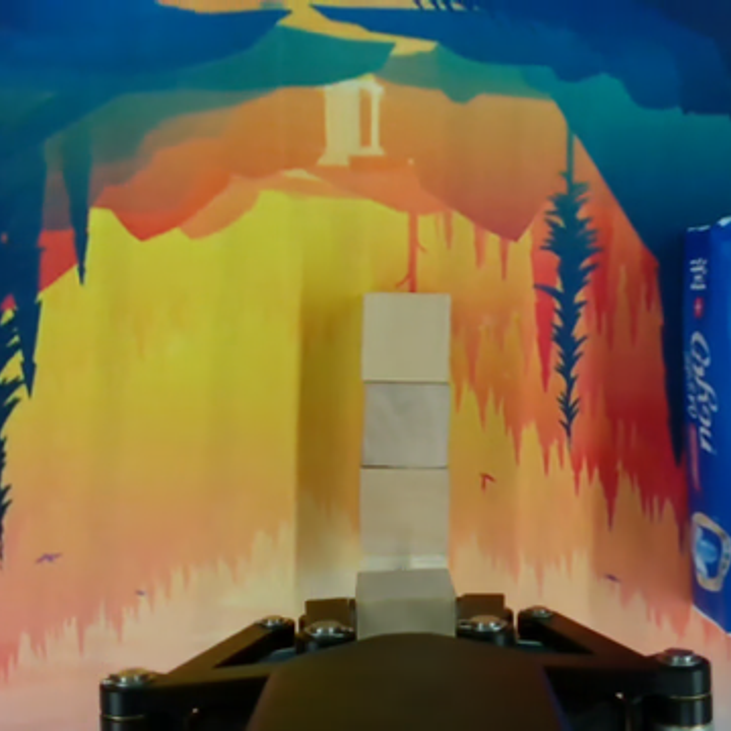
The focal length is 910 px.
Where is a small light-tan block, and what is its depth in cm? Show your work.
Pixel: (401, 494)
Opposite edges: (360, 519), (447, 519)
Size in pixels = 447 - 360 = 87 px
True size ≈ 2.9 cm
Distance from the camera = focal length × true size / size in pixels = 910 × 2.9 / 87 = 30.3 cm
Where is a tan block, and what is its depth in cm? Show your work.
Pixel: (407, 317)
Opposite edges: (364, 336), (449, 339)
Size in pixels = √((449 - 364)² + (339 - 336)²) = 85 px
True size ≈ 2.8 cm
Distance from the camera = focal length × true size / size in pixels = 910 × 2.8 / 85 = 30.0 cm
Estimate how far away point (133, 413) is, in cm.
32.6
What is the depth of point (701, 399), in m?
0.32
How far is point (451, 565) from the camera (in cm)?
34.1
